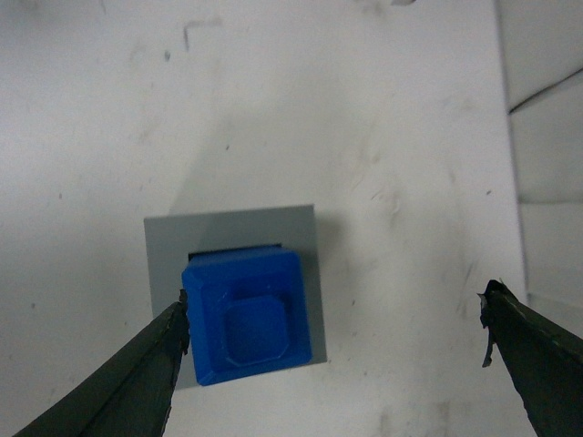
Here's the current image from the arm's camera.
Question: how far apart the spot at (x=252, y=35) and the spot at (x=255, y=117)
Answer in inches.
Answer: 2.6 inches

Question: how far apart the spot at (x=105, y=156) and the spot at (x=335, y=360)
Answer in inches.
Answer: 9.2 inches

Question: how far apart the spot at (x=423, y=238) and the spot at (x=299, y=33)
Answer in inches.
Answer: 7.9 inches

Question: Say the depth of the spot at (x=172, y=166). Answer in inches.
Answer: 10.5 inches

